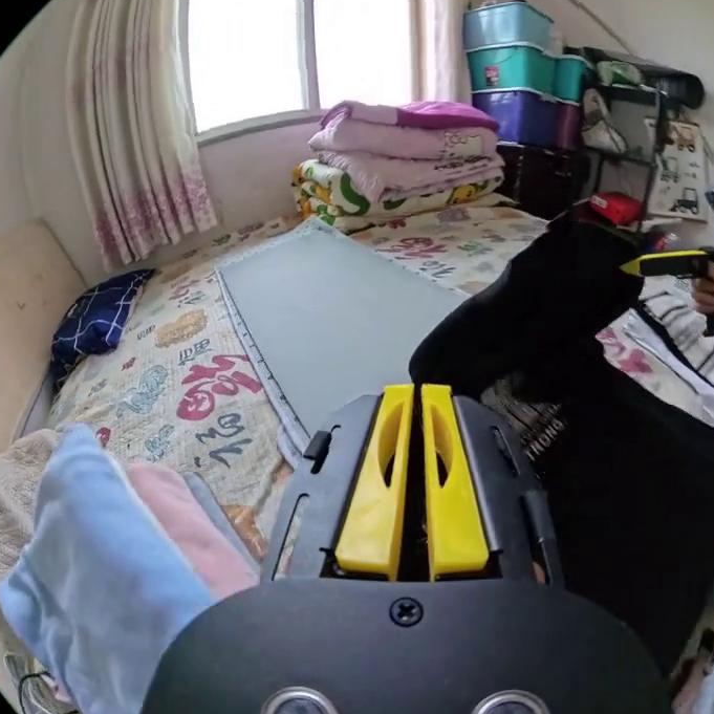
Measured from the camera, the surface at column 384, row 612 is 0.04 metres away.
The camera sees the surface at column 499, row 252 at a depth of 0.88 metres.
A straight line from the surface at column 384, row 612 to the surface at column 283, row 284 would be 0.89 metres long.
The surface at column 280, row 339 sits 0.65 metres from the camera.
